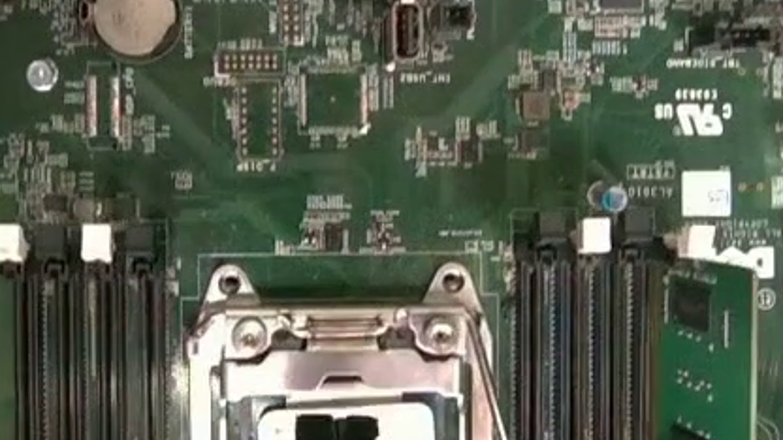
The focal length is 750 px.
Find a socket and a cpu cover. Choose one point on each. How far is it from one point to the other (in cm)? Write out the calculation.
Socket: at (503, 424), depth ≈ 18.7 cm
Cpu cover: at (330, 341), depth ≈ 18.1 cm
Difference in the image plane ≈ 4.9 cm
Depth difference = 18.7 - 18.1 = 0.6 cm
Total distance = sqrt(difference in the image plane^2 + depth difference^2) = sqrt(4.9^2 + 0.6^2) = 4.9 cm
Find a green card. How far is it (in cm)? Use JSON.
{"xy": [699, 414], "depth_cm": 17.0}
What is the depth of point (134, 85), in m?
0.186
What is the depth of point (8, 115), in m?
0.185
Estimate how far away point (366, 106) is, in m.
0.188
